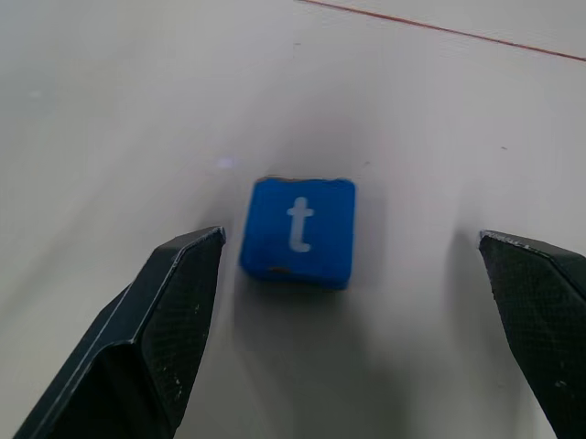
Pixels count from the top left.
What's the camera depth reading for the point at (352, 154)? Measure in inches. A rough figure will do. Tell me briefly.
From the viewpoint of this photo, the point at (352, 154) is 5 inches away.
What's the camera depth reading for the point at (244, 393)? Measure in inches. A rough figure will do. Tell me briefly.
From the viewpoint of this photo, the point at (244, 393) is 3 inches away.
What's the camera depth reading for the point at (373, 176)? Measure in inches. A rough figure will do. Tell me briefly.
From the viewpoint of this photo, the point at (373, 176) is 5 inches away.
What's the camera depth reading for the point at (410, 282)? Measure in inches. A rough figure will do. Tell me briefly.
From the viewpoint of this photo, the point at (410, 282) is 4 inches away.
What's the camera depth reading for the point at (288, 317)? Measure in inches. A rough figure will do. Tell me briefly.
From the viewpoint of this photo, the point at (288, 317) is 4 inches away.
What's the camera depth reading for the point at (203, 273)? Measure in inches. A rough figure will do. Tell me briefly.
From the viewpoint of this photo, the point at (203, 273) is 3 inches away.
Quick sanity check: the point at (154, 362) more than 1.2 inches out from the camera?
Yep
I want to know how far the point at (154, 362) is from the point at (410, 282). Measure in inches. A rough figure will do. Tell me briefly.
distance from the point at (154, 362) to the point at (410, 282) is roughly 3 inches
